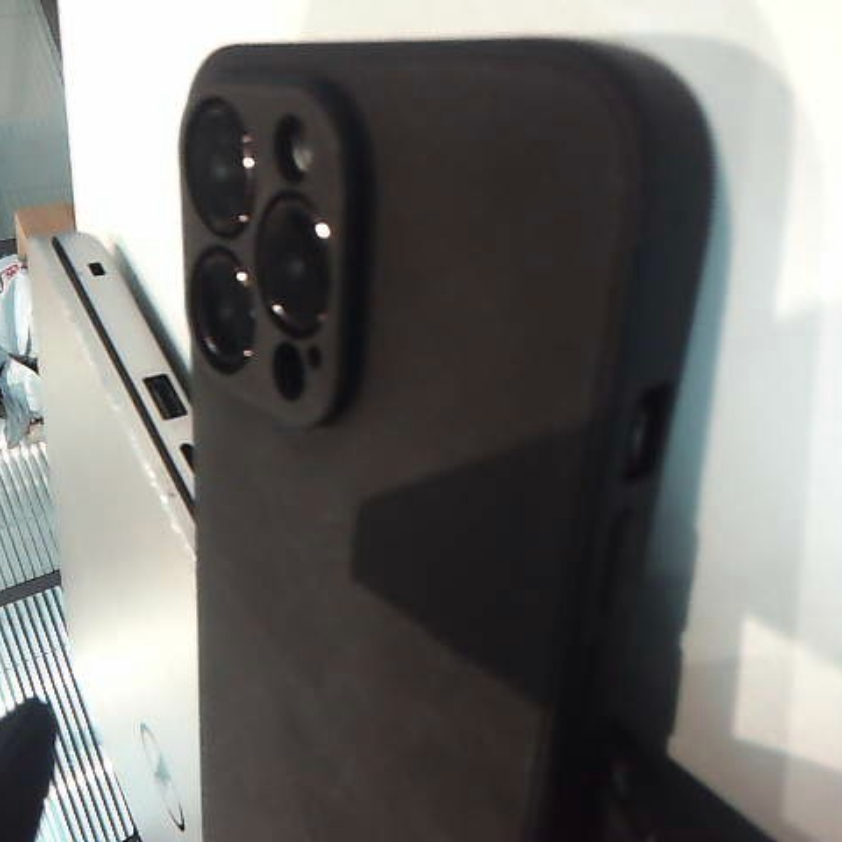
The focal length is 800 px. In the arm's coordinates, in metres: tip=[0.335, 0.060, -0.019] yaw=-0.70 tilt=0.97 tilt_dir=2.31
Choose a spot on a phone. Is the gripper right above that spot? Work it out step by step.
Phone: pixel (444, 237)
Spot straight below the gripper: (394, 692)
Offset right in the image ≈ 0.004 m
Offset up in the image ≈ 0.058 m
Image right, in the arm's axes = (cos(yaw), sin(yaw)) = (cos(-0.70), sin(-0.70)) = (0.765, -0.644)
Image up, in the arm's axes = (-sin(yaw), cos(yaw)) = (0.644, 0.765)
Move = offset right * image right + offset up * image up = 0.004 * (0.765, -0.644) + 0.058 * (0.644, 0.765) = (0.040, 0.042) m
Target = tip + move = (0.335, 0.060) + (0.040, 0.042) = (0.375, 0.102) m
Distance to move = sqrt(0.040^2 + 0.042^2) = 0.058 m
Lined up (within 0.02 m)? 0.058 >= 0.02, so no
